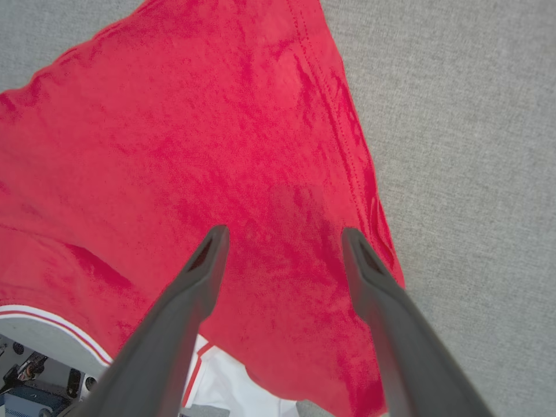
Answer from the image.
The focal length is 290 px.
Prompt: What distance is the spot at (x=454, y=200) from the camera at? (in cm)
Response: 17.0 centimeters

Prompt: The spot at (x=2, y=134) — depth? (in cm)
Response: 19.1 centimeters

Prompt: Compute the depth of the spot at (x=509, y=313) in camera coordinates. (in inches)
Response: 6.9 inches

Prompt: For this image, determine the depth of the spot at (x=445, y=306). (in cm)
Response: 17.7 centimeters

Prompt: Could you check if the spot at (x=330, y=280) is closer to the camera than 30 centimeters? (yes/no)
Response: yes

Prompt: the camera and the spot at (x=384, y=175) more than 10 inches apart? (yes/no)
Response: no

